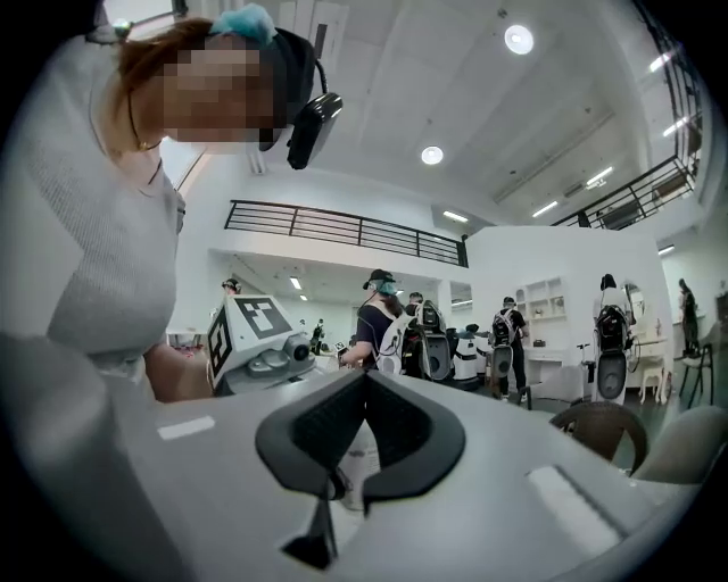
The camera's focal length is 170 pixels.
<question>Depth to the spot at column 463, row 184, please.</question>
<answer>Approximately 196.0 in.</answer>
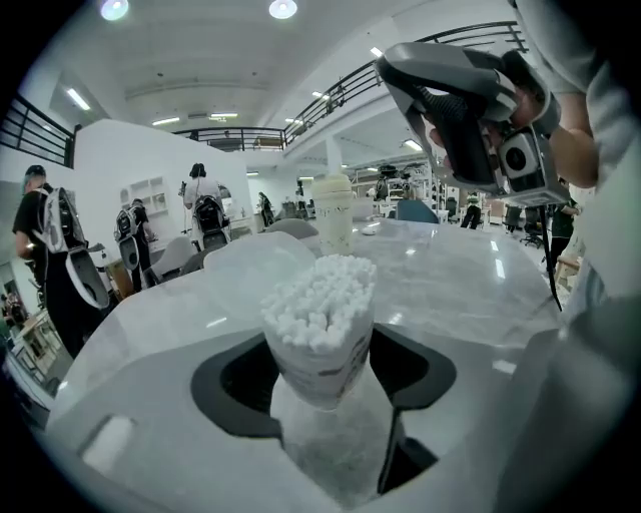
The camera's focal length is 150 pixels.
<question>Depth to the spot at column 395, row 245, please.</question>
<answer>Approximately 16.0 in.</answer>
